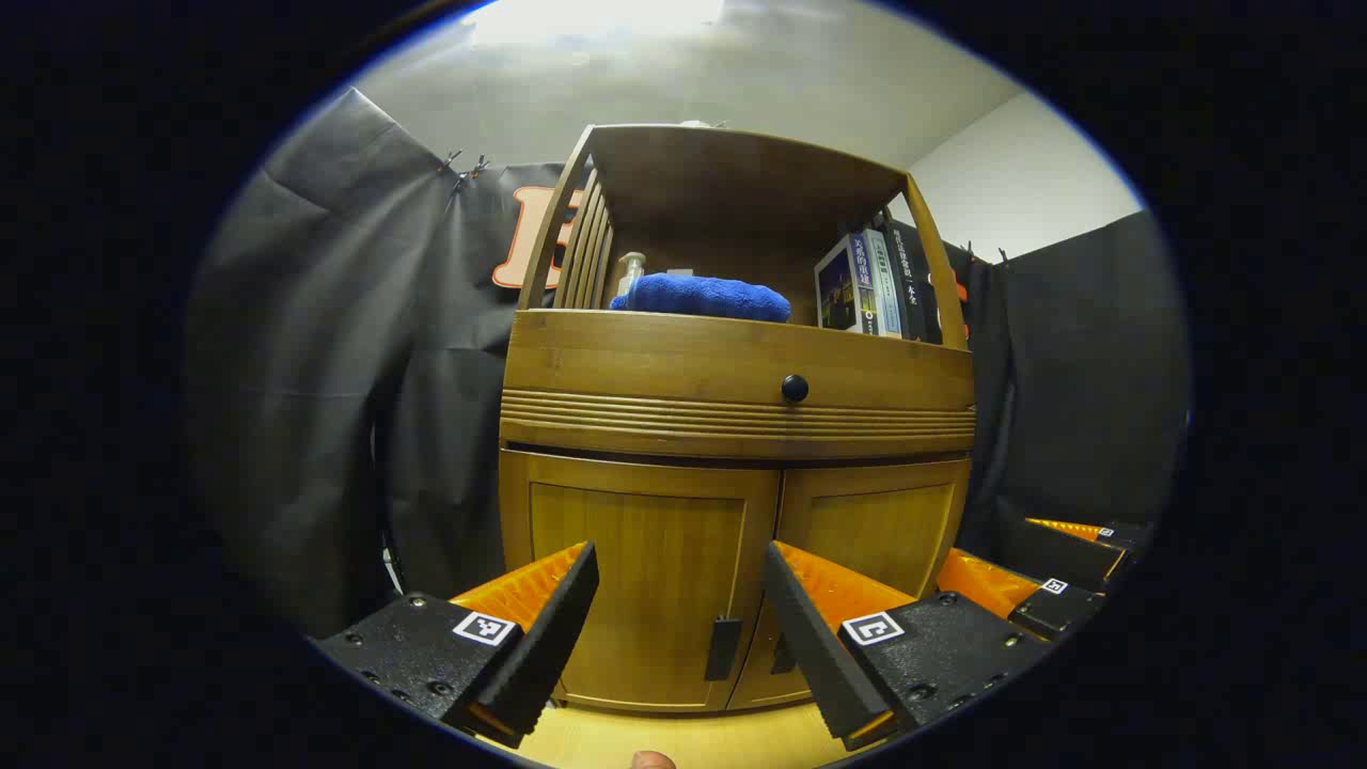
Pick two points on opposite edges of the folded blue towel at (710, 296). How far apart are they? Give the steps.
True span: about 16.9 cm
Edge pixels: (629, 290), (789, 303)
Span in pixels = sqrt((789 - 629)^2 + (303 - 290)^2) = 161 px
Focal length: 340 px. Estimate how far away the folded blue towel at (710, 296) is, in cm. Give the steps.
Distance = focal length * true span / span in pixels = 340 * 16.9 / 161 = 35.7 cm
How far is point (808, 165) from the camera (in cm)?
42.9
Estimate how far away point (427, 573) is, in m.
0.462
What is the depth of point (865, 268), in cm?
45.5
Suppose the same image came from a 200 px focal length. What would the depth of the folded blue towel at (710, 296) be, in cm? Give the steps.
Distance = focal length * true span / span in pixels = 200 * 16.9 / 161 = 21.0 cm
